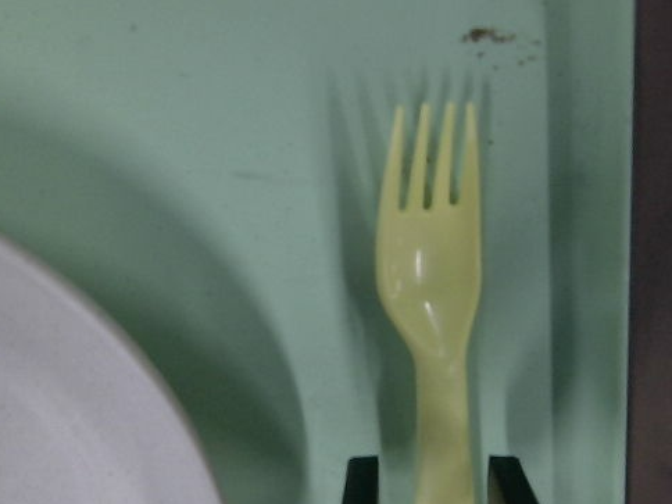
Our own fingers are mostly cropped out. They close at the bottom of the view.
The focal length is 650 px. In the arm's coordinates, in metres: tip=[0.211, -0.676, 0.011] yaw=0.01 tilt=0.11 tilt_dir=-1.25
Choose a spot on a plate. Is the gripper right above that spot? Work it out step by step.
Plate: pixel (79, 493)
Going straight down, the gripper lands at: (433, 496)
Error right in the image: about -0.089 m
Error up in the image: about 0.002 m
Image right, in the arm's axes = (cos(yaw), sin(yaw)) = (cos(0.01), sin(0.01)) = (1.000, 0.010)
Image up, in the arm's axes = (-sin(yaw), cos(yaw)) = (-0.010, 1.000)
Move = error right * image right + error up * image up = -0.089 * (1.000, 0.010) + 0.002 * (-0.010, 1.000) = (-0.089, 0.001) m
Target = tip + move = (0.211, -0.676) + (-0.089, 0.001) = (0.122, -0.675) m
Length of the move = sqrt((-0.089)^2 + 0.001^2) = 0.089 m
Lined up (within 0.02 m)? 0.089 >= 0.02, so no
